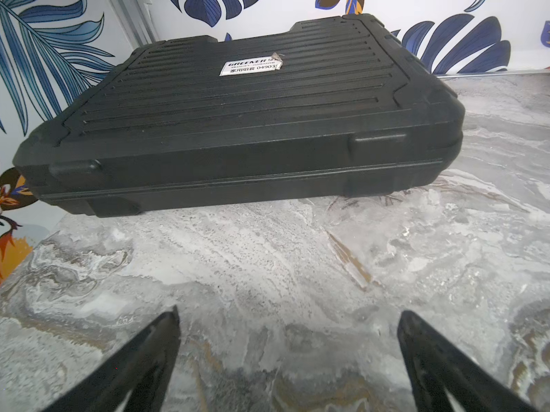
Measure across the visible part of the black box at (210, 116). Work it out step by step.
Actual size ≈ 33.2 cm
Endpoints: (33, 131), (456, 97)
Size in the image = √((456 − 33)² + (131 − 97)²) = 424 px
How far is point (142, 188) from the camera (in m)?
0.184
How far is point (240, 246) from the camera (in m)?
0.190
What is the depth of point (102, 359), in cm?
14.8
